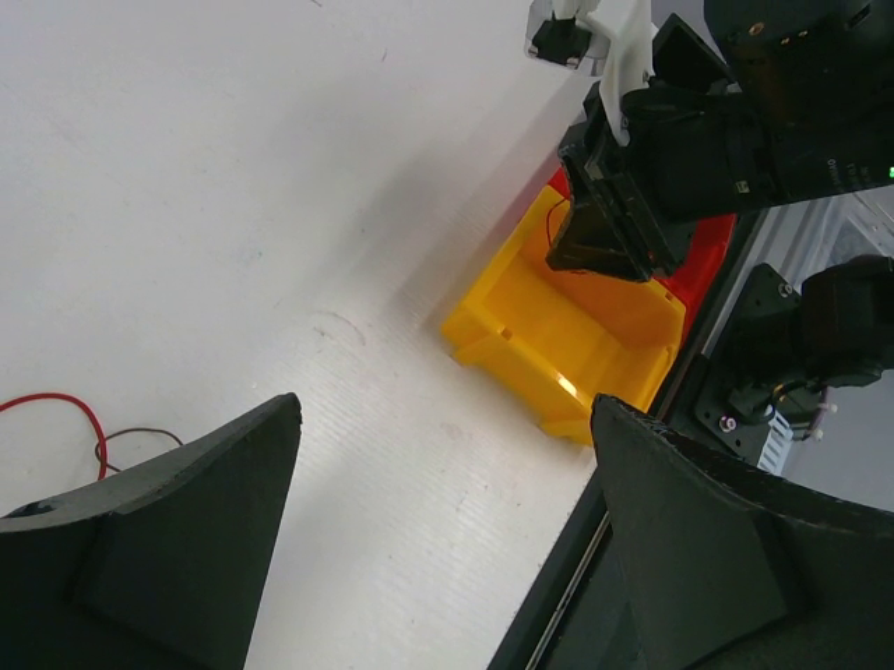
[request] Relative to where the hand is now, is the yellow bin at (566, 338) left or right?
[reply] From what I can see, right.
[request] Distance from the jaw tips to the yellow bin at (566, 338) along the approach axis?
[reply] The yellow bin at (566, 338) is 209 millimeters ahead.
